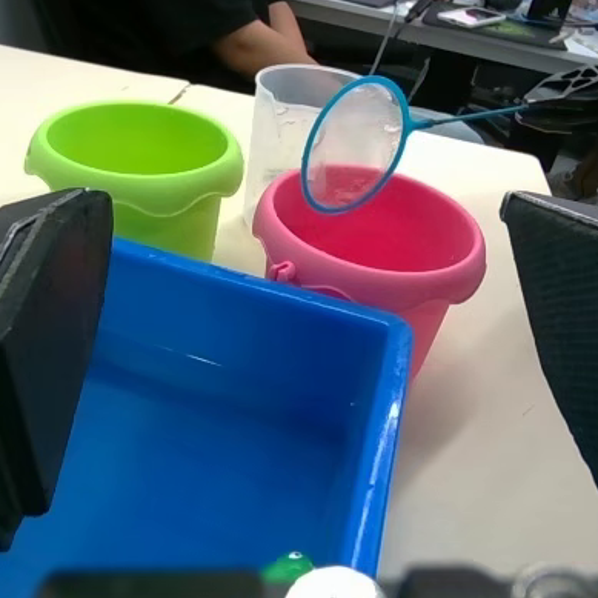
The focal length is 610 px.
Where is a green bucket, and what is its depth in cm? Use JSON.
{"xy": [176, 157], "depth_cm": 38.7}
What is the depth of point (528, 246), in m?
0.092
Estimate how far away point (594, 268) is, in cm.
7.4
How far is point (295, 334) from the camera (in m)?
0.267
